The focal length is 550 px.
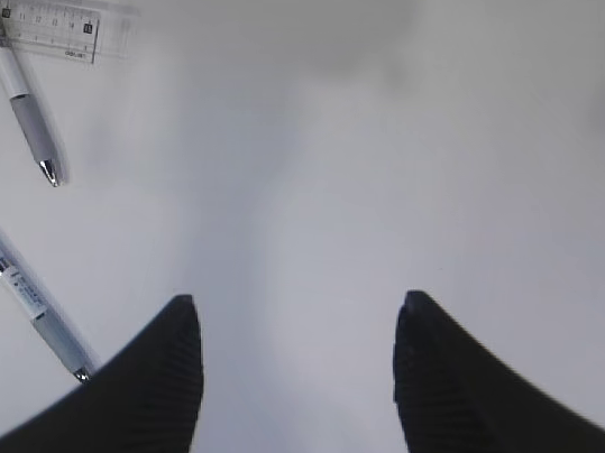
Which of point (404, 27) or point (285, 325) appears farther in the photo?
point (285, 325)

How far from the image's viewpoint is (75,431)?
0.072 m

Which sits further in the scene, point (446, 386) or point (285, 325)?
point (285, 325)

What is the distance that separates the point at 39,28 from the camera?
307 mm

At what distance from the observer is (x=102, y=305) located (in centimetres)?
34.2

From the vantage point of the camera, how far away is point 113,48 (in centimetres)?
32.0

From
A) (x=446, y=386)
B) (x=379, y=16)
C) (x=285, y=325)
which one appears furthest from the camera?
(x=285, y=325)

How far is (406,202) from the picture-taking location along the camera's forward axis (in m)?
0.330

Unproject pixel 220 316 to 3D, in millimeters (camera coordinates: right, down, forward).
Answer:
(-50, 55, 341)

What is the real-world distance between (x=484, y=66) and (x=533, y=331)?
6.34 inches

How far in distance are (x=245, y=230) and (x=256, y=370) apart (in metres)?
0.087

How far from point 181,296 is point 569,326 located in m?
0.235

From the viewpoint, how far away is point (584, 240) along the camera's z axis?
33.1 centimetres

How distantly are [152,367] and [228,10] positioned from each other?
27.2cm

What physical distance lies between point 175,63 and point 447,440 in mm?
281

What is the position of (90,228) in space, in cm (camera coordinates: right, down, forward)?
(-12.8, 0.1, 33.5)

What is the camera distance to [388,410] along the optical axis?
1.142 feet

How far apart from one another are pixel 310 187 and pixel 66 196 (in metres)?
0.147

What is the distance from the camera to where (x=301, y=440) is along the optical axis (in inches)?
13.85

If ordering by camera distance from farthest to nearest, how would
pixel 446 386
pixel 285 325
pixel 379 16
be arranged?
pixel 285 325, pixel 379 16, pixel 446 386

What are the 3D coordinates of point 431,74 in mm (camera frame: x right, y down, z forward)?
(75, -89, 319)

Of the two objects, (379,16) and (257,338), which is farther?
(257,338)

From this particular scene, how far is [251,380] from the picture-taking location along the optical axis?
0.347 m
